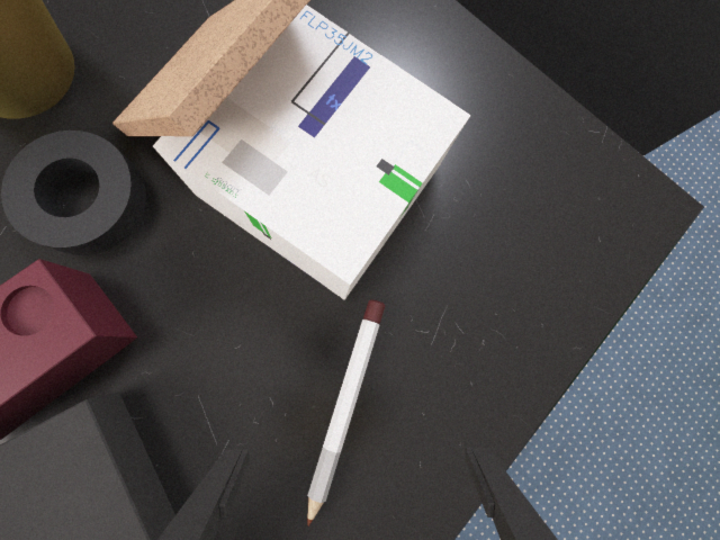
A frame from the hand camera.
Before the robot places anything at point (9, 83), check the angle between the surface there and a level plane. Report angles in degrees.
81
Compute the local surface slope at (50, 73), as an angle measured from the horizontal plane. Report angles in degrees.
81
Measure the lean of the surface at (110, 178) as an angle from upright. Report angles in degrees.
90
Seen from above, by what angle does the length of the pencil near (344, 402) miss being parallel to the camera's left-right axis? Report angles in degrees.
72
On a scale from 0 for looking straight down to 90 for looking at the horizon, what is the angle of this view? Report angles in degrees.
11
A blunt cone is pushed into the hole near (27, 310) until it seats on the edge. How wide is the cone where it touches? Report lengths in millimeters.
22
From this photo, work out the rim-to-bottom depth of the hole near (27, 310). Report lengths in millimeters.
4
